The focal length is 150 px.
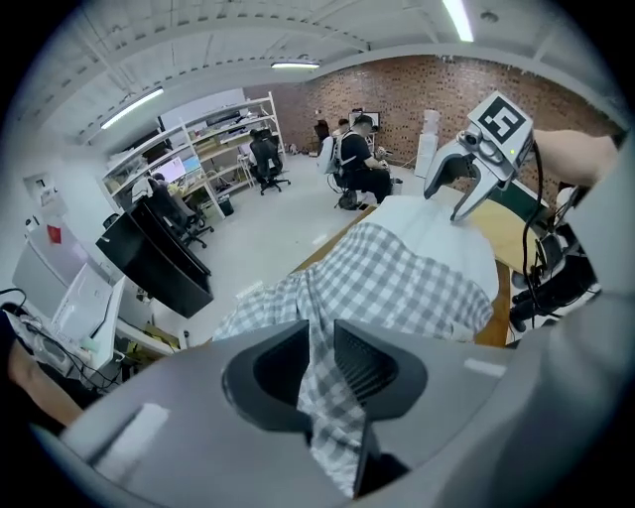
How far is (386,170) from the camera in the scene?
55.75 inches

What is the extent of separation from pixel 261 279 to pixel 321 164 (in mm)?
1345

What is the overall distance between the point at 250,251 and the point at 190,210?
1018 mm

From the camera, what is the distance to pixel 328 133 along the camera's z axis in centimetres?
334.4

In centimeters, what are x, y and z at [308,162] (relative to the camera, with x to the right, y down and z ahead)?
(-25.2, -237.7, 379.3)

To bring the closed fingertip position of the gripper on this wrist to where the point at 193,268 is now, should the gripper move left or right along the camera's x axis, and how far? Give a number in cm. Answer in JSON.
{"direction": "left", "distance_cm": 124.0}

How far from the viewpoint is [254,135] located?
6.379ft

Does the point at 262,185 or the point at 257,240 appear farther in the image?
the point at 262,185

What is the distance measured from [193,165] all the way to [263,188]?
1.297 m

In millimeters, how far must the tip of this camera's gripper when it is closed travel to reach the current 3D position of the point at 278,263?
1379

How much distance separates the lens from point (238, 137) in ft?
7.728

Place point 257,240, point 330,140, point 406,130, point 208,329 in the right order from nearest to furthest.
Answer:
point 208,329 < point 330,140 < point 257,240 < point 406,130

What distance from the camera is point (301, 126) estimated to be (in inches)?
164.96

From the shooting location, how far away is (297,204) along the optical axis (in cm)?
216.7

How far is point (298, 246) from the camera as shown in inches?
61.34

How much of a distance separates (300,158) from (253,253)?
12.856 ft

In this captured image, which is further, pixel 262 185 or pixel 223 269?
pixel 262 185

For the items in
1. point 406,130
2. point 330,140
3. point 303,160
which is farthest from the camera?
point 303,160

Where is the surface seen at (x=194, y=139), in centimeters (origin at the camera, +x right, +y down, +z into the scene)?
(-222.8, -199.8, 190.8)

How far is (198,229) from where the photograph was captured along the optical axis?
211.2 centimetres

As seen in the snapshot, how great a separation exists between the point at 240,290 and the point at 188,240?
1398 mm

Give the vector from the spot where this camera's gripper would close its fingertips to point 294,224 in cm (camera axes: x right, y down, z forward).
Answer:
(-29.4, -35.2, 172.4)

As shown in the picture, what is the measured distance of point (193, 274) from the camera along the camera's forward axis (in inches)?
48.02

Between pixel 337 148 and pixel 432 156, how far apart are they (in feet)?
6.845

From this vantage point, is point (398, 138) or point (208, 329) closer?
point (208, 329)

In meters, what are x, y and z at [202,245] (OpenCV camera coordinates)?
(-1.554, -0.043, 1.760)

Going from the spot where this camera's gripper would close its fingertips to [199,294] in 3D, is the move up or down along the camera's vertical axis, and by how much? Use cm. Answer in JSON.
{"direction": "down", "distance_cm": 35.0}
